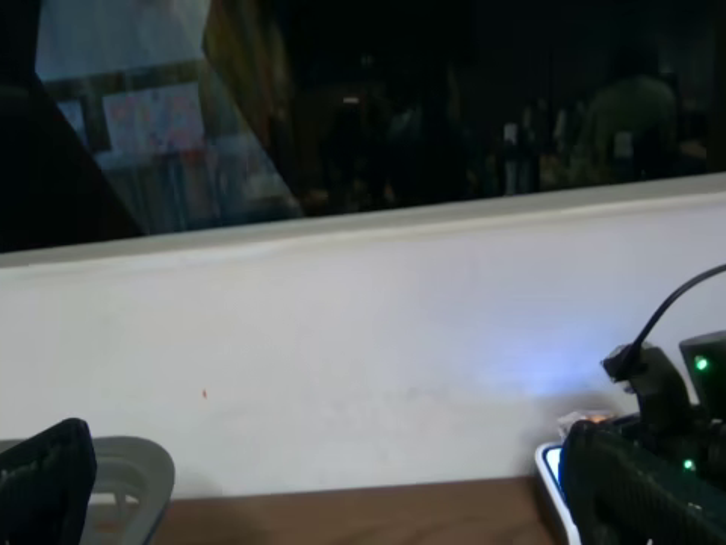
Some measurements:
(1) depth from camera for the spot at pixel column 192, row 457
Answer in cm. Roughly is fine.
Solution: Approximately 67 centimeters.
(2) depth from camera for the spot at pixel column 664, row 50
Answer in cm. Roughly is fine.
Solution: Approximately 57 centimeters.
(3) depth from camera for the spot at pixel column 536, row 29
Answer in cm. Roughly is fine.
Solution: Approximately 56 centimeters.
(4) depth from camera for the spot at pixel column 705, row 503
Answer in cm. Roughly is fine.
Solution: Approximately 7 centimeters.
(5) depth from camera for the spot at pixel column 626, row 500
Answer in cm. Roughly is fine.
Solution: Approximately 8 centimeters.
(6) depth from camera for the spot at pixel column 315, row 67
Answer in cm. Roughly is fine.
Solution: Approximately 56 centimeters.
